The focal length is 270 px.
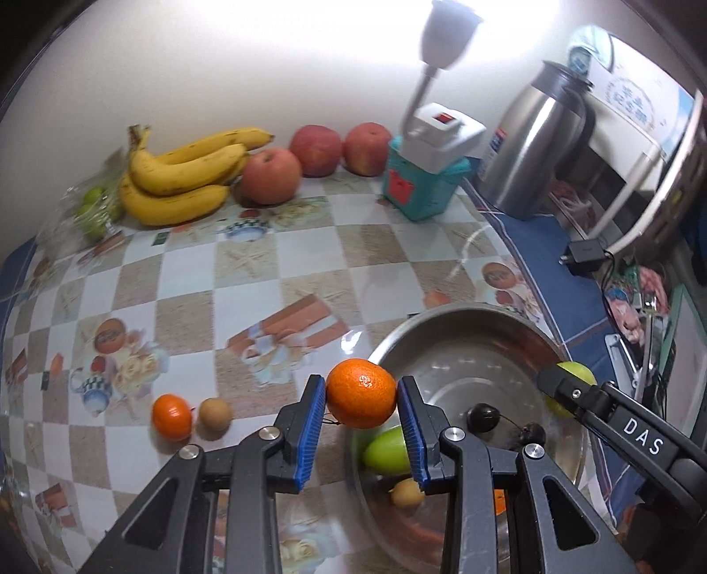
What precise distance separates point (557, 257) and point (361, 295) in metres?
0.339

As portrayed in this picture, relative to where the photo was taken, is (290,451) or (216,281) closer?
(290,451)

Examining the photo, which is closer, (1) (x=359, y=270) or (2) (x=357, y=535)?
(2) (x=357, y=535)

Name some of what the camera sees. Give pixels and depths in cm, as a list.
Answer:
- white lamp [442,132]: 19.5 cm
- small green fruit [386,450]: 16.3 cm
- brown fruit [215,413]: 16.7 cm
- black charger [585,256]: 30.5 cm
- teal box [420,185]: 27.5 cm
- steel bowl [464,322]: 23.1 cm

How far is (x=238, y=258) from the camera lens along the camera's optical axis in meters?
0.257

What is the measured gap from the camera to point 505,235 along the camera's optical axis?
0.344 m

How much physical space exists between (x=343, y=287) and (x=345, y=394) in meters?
0.157

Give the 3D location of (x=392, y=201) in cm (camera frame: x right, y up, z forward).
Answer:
(4.4, 14.1, 32.8)

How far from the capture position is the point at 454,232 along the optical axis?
1.059 feet

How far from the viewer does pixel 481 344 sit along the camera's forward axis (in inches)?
9.51

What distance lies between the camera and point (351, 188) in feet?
1.113

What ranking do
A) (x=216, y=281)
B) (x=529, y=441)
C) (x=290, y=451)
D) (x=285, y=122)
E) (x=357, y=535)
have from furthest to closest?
1. (x=285, y=122)
2. (x=216, y=281)
3. (x=529, y=441)
4. (x=357, y=535)
5. (x=290, y=451)

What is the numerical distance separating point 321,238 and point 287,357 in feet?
0.446

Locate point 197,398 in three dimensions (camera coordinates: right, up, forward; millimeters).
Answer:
(-132, -73, 187)

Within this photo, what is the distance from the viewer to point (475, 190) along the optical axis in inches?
15.44

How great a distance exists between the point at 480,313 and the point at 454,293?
1.89 inches

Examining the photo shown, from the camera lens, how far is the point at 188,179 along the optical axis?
0.243 m

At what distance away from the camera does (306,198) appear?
1.040ft
